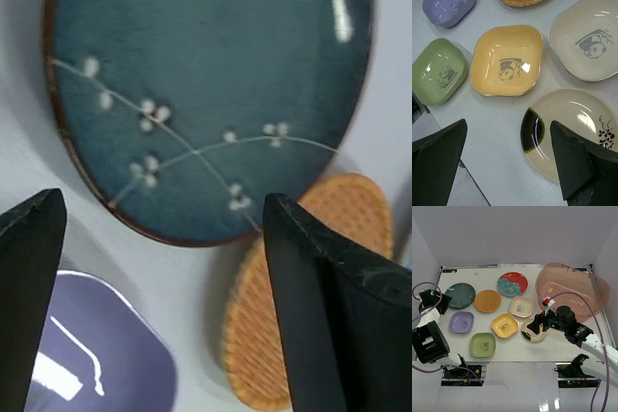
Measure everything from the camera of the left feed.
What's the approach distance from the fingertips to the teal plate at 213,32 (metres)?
0.12
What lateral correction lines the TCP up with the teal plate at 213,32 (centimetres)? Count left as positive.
-2
